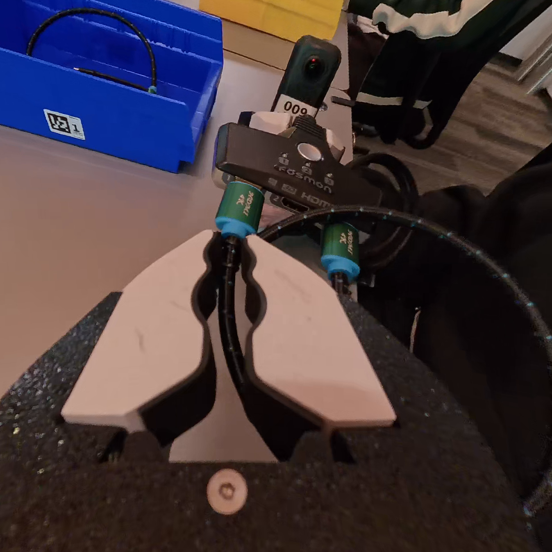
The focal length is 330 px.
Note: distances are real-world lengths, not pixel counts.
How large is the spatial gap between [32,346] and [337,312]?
0.274 meters

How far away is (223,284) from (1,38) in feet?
1.698

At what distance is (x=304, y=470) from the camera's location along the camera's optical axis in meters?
0.054

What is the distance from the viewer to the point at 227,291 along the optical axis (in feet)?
0.436

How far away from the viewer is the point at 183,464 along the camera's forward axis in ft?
0.170

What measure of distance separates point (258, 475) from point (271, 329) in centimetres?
3.6

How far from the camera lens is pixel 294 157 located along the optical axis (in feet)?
0.573

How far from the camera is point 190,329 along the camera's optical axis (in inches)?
3.16

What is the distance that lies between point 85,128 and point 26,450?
39.0 cm

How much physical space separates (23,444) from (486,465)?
0.080 metres

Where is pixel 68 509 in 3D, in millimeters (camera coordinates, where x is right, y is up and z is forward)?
(-30, -33, 44)

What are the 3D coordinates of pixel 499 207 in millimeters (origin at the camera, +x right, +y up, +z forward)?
(236, 76, 393)

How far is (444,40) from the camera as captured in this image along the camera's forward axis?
86.1 cm

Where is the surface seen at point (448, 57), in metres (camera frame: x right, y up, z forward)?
(0.465, 0.610, 0.974)

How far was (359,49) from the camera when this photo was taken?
1046 millimetres

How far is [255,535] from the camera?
4.6 cm

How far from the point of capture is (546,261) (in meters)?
0.335
